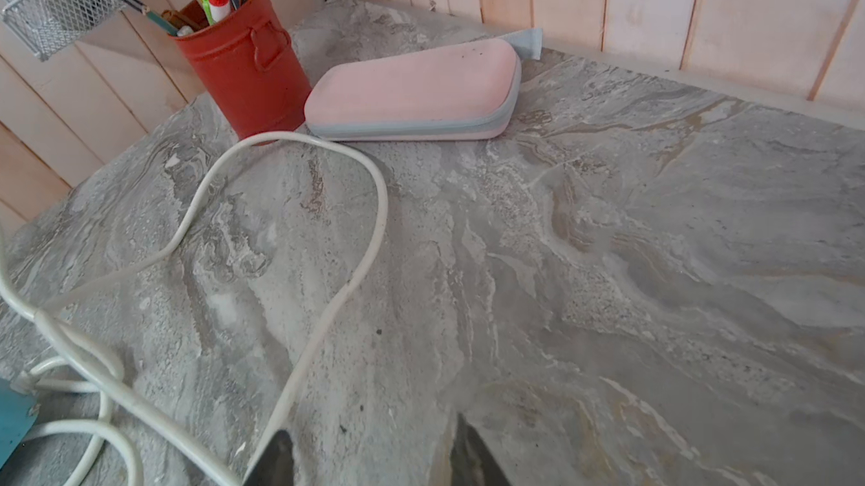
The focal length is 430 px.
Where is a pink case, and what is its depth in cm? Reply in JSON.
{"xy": [443, 92], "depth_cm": 31.5}
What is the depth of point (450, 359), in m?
0.23
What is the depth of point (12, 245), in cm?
48.3
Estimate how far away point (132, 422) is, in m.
0.28
